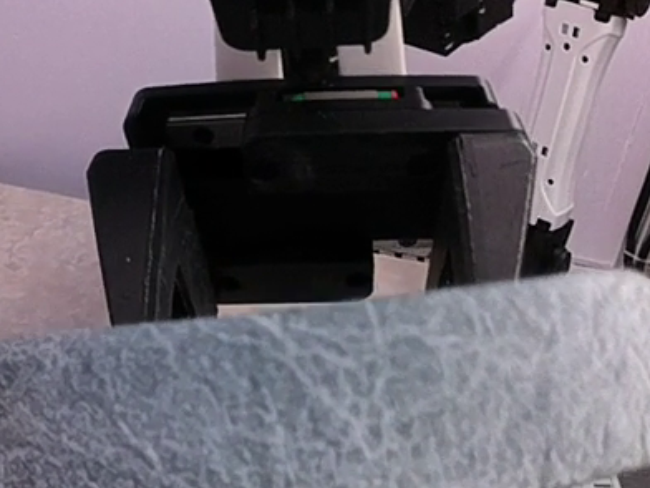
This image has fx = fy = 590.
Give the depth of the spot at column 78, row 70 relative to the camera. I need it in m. 0.720
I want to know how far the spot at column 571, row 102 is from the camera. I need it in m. 0.422
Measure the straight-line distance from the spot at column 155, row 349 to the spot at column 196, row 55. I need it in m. 0.707
